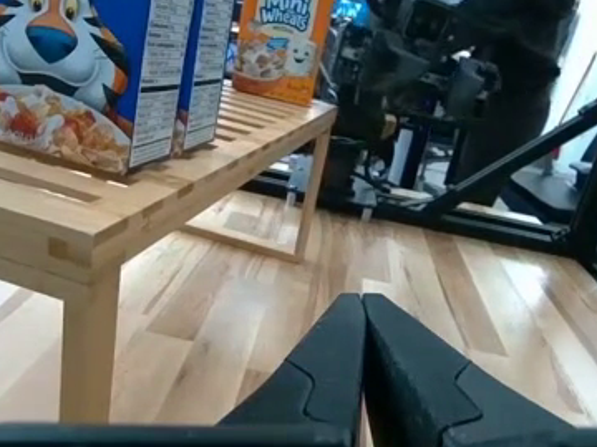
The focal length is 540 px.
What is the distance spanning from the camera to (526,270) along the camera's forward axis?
67.5 centimetres

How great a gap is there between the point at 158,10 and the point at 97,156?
62 mm

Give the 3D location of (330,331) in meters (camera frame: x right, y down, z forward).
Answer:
(0.005, 0.017, 0.083)

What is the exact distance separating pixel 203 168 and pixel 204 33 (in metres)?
0.061

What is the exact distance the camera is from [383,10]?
0.590m

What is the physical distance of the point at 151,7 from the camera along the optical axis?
19.8cm

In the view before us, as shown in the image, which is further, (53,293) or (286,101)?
(286,101)

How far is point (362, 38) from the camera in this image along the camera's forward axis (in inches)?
21.45

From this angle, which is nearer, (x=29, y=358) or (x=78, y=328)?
(x=78, y=328)

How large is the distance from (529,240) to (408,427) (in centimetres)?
75.8

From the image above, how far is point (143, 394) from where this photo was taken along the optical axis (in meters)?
0.347

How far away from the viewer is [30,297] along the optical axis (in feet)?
1.402

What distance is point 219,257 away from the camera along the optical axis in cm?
55.4

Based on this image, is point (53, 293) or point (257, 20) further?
point (257, 20)

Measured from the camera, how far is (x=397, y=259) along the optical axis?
0.634m

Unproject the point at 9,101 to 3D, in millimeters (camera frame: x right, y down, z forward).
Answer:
(-116, -49, 219)

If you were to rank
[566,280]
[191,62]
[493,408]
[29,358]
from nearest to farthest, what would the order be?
[493,408] → [191,62] → [29,358] → [566,280]

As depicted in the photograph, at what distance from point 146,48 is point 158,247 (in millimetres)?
368

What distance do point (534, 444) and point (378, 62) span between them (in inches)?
20.73

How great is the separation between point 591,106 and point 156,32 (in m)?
0.662

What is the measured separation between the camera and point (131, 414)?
0.330m

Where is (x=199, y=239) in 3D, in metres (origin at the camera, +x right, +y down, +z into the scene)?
(-0.106, 0.017, 0.585)

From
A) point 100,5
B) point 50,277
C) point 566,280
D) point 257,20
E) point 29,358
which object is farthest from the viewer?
point 566,280
